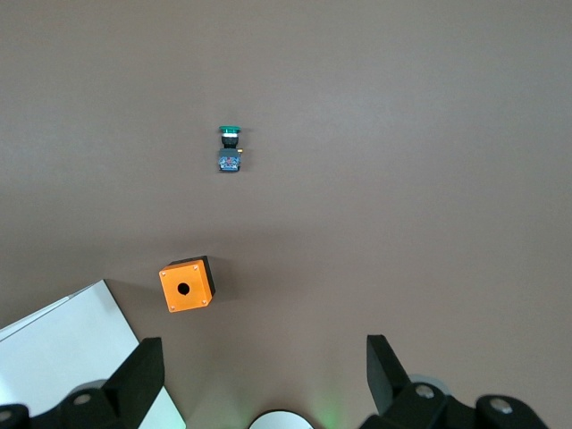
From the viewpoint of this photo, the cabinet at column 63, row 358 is 49 centimeters away.
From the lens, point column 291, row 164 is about 63 centimeters away.
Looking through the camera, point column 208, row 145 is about 63 centimeters away.
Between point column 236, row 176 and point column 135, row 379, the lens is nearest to point column 135, row 379.
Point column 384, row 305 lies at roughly 67 centimeters from the camera.
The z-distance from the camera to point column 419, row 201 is 63 centimeters.
